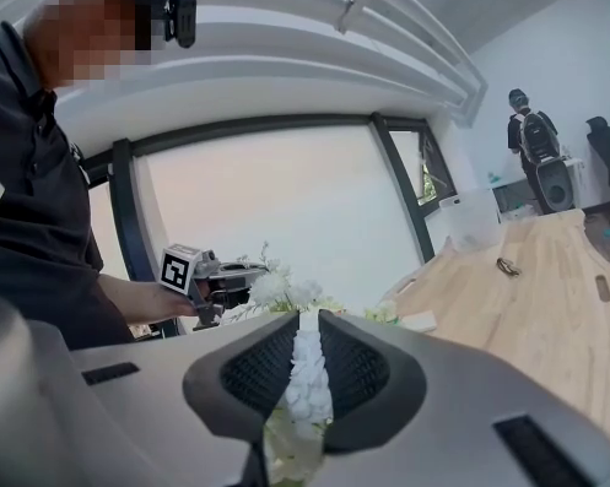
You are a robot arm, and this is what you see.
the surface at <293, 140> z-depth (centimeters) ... 101
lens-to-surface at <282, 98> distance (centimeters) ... 77
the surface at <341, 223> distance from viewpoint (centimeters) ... 112
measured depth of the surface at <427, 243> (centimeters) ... 132
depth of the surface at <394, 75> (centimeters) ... 101
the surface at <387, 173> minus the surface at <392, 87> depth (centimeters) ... 40
